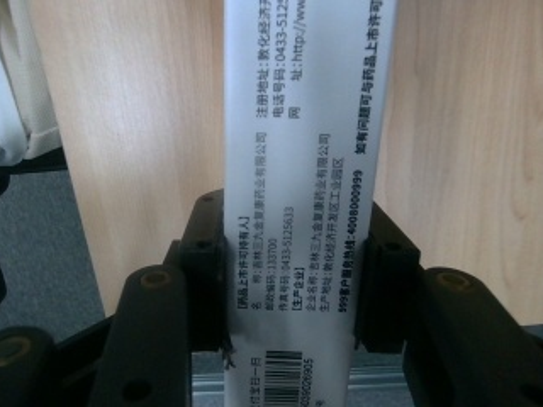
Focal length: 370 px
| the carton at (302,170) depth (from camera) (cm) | 7.4 |
